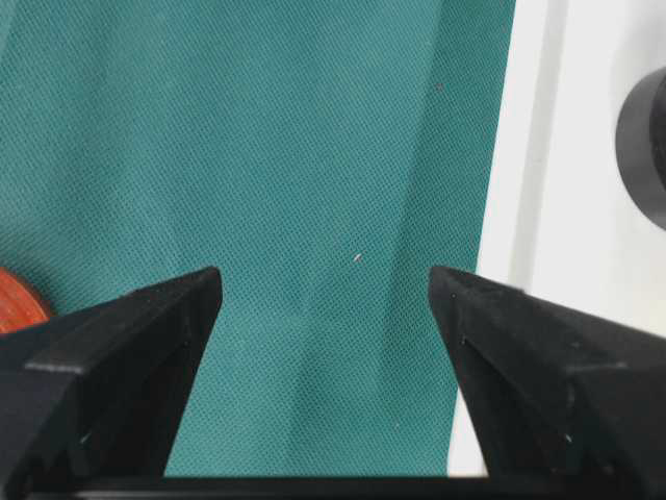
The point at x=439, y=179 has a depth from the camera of 0.25m.
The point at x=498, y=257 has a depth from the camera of 0.21m.
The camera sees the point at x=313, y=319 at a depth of 0.23m.
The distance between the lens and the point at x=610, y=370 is 0.09m.
